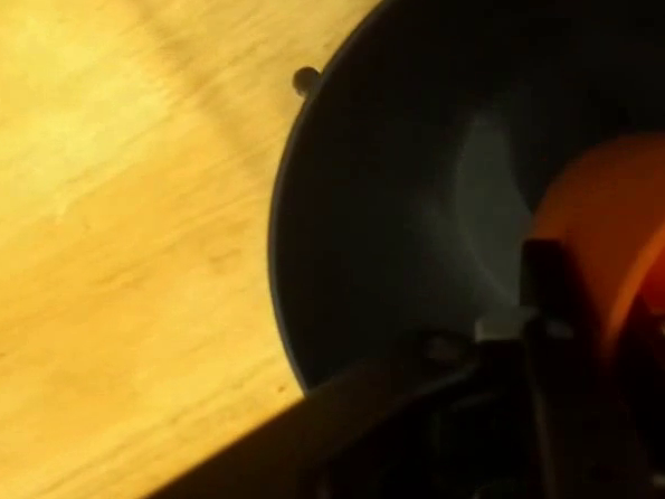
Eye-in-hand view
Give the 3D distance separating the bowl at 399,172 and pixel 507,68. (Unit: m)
0.042 m
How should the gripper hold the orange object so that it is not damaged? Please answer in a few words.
Gently, by its rim.
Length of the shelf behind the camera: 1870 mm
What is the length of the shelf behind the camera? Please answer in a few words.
1870 mm
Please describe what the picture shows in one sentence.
A gripper is positioned over a round, dark vessel containing an orange object, on a light wooden surface.
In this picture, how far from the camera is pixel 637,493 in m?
0.083 m
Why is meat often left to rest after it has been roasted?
Resting allows the meat to retain more of its juices when it is carved.
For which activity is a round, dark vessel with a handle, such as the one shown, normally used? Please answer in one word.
Cooking
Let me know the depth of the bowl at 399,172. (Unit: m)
0.228 m
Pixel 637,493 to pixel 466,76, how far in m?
0.155 m
